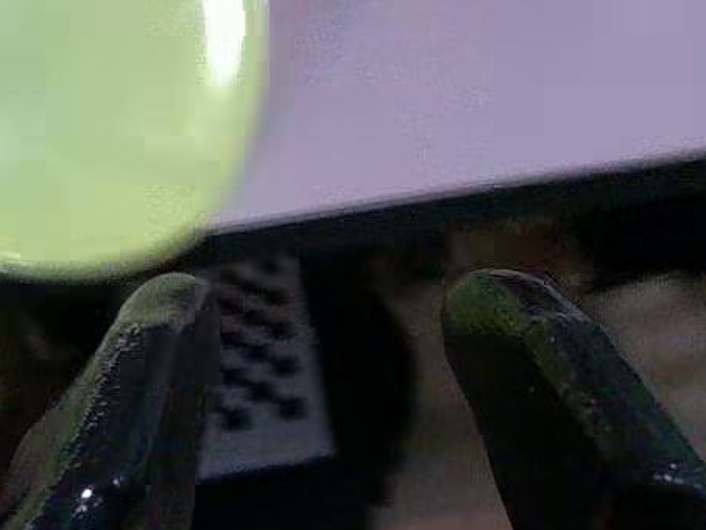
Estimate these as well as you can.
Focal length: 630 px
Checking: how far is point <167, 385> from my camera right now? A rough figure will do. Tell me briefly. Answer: The camera is 68mm from point <167, 385>.
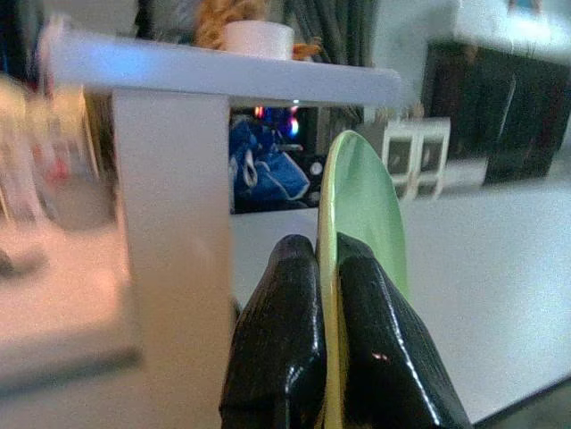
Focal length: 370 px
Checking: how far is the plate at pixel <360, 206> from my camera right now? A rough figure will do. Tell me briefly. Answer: The camera is 188mm from the plate at pixel <360, 206>.
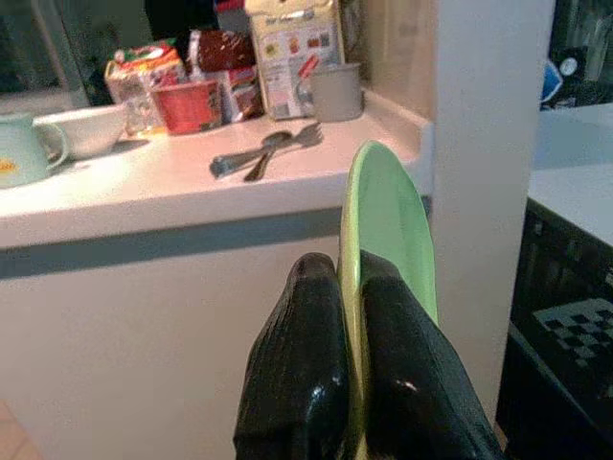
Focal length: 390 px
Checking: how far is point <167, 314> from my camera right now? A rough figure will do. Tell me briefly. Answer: The camera is 444mm from point <167, 314>.
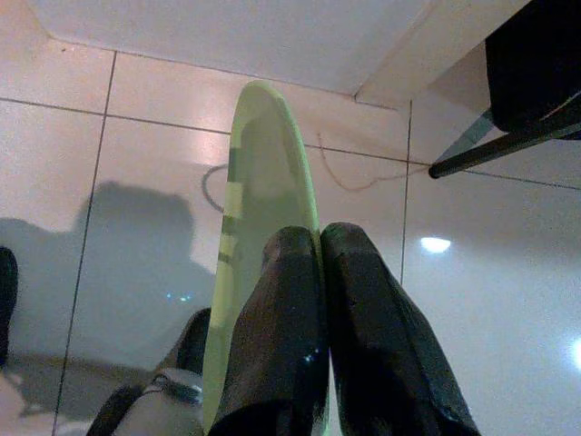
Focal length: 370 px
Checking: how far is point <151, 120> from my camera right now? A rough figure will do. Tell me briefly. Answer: The camera is 613mm from point <151, 120>.
